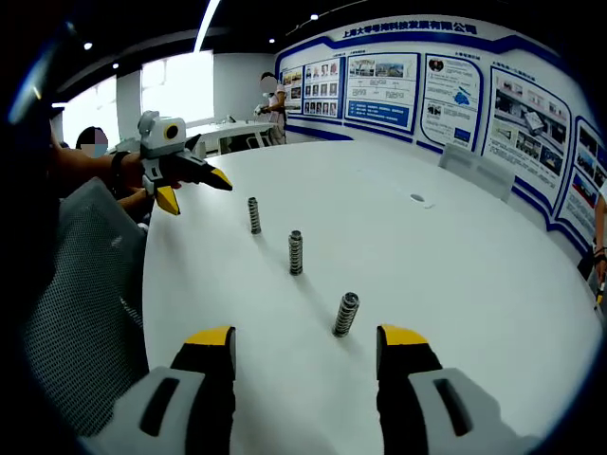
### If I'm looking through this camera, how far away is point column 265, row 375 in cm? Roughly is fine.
14 cm

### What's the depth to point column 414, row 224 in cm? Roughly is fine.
35 cm

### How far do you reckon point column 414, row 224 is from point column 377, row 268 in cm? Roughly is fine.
17 cm

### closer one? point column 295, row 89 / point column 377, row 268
point column 377, row 268

